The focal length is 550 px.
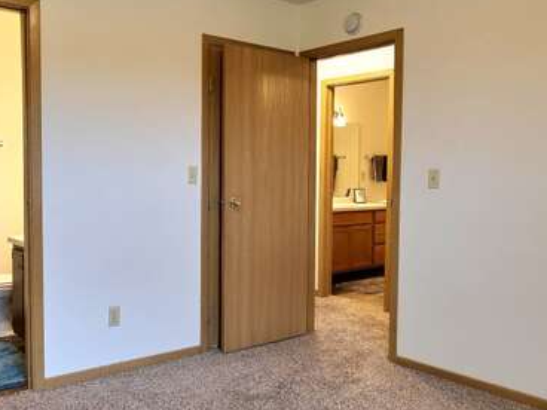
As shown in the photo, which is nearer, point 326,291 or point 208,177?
point 208,177

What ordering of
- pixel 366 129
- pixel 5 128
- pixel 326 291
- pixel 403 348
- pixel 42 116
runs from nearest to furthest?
pixel 42 116
pixel 403 348
pixel 5 128
pixel 326 291
pixel 366 129

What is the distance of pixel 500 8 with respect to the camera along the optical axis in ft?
9.41

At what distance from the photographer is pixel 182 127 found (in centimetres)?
331

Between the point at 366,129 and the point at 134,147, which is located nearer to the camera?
the point at 134,147

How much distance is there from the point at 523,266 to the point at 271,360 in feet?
4.99

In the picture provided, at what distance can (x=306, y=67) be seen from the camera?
12.5 ft

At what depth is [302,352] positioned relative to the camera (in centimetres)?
355

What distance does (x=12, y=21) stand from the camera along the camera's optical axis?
13.8ft

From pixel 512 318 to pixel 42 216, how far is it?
2.47 meters

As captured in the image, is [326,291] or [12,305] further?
[326,291]

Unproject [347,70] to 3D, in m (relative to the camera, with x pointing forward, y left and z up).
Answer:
(4.98, -0.65, 1.21)

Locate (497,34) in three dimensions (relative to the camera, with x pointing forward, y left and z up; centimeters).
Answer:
(288, -114, 87)

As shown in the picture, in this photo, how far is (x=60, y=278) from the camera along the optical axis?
9.41 feet

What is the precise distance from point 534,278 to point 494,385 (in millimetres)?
618

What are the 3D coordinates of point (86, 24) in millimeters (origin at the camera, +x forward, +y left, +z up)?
(2882, 1004, 971)

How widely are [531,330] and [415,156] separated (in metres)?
1.10

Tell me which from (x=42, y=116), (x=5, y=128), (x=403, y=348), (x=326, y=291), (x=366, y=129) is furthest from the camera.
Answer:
(x=366, y=129)

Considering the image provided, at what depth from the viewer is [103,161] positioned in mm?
2982

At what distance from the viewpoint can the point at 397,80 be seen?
10.9 ft

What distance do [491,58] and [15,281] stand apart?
3.19 metres

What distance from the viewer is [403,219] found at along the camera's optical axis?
3319 mm

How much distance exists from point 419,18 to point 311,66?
2.92 ft
